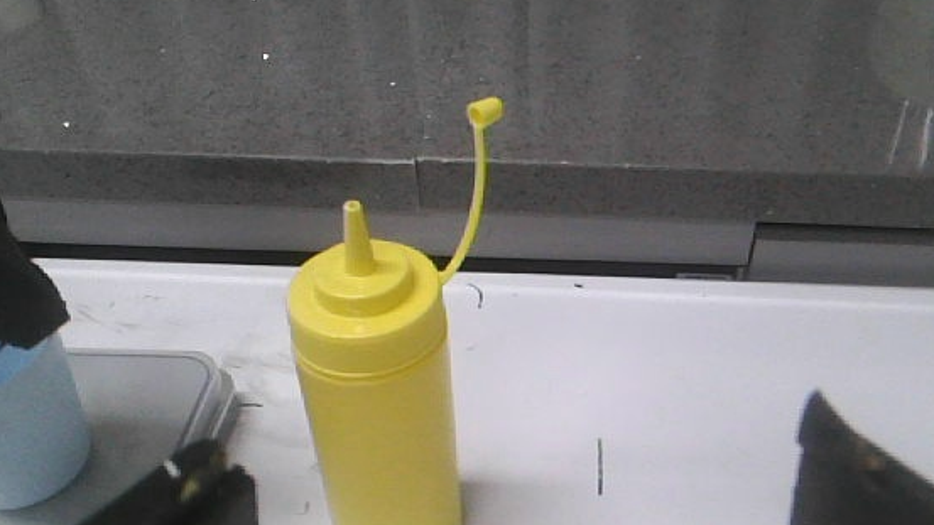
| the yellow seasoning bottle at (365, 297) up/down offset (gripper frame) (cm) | down by 4.6 |
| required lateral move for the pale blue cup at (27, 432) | left |
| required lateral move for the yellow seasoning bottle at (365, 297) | left |
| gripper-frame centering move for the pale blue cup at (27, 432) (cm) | left by 20.5 and down by 12.0 |
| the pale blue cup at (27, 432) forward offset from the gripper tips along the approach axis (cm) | 20.8 |
